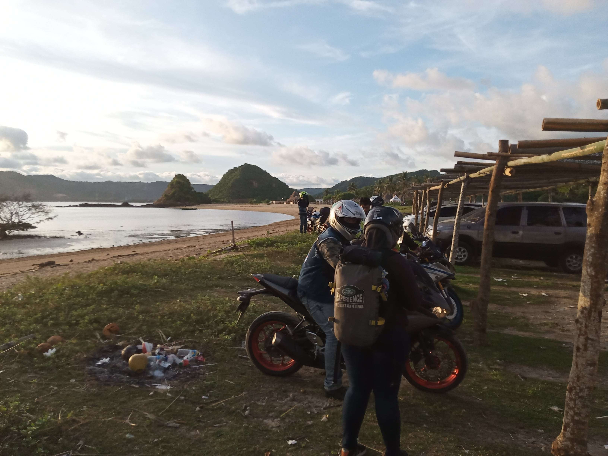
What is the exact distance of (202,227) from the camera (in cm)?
3628

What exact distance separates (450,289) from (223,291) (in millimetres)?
3818

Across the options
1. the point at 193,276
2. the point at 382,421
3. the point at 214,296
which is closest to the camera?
the point at 382,421

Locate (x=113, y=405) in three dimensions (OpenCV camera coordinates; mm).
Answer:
(-1585, 1478, 3416)

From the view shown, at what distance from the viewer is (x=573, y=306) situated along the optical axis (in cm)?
747

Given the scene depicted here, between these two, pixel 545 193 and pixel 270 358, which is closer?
pixel 270 358

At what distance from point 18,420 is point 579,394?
154 inches

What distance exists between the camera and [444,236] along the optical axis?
12.0 meters

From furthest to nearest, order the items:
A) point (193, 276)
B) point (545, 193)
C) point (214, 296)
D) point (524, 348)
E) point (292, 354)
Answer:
1. point (545, 193)
2. point (193, 276)
3. point (214, 296)
4. point (524, 348)
5. point (292, 354)

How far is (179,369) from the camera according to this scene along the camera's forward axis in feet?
13.8

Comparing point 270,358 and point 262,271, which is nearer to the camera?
point 270,358

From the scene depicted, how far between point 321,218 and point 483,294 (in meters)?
7.05

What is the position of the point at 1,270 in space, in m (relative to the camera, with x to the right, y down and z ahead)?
(-10.51, 1.47, 14.28)

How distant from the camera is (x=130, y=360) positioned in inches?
160

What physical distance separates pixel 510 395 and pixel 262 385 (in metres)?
2.41

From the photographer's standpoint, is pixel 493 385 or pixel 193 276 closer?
pixel 493 385

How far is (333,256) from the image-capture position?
3.29 meters

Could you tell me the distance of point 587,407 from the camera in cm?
277

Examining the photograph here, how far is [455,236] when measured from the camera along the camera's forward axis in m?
10.1

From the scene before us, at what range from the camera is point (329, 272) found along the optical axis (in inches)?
144

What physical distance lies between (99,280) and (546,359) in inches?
270

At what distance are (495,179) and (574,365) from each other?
3.43 meters

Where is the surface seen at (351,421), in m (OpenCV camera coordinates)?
(0.30, 1.25, 2.66)
